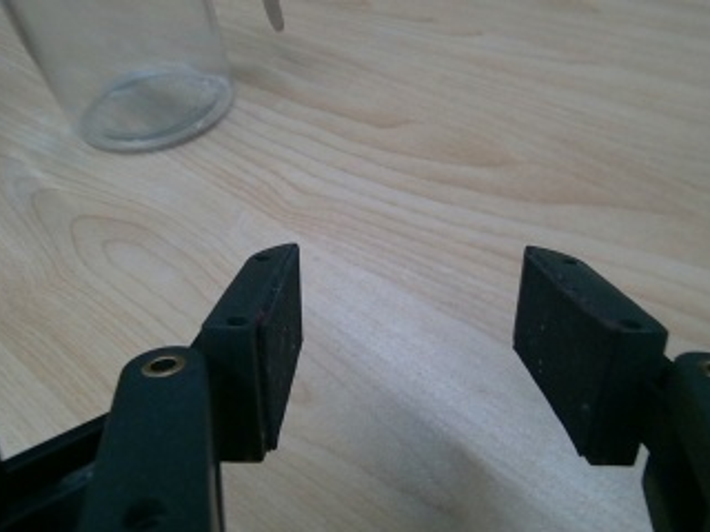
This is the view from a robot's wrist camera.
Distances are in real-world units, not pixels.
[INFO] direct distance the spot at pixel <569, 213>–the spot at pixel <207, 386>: 6.1 in
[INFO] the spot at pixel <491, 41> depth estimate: 10.5 in
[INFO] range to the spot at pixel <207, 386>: 2.5 in
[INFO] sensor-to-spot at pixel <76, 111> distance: 8.2 in
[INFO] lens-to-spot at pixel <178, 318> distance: 6.2 in
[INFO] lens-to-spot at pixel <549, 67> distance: 9.7 in
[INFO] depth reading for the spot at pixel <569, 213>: 7.0 in
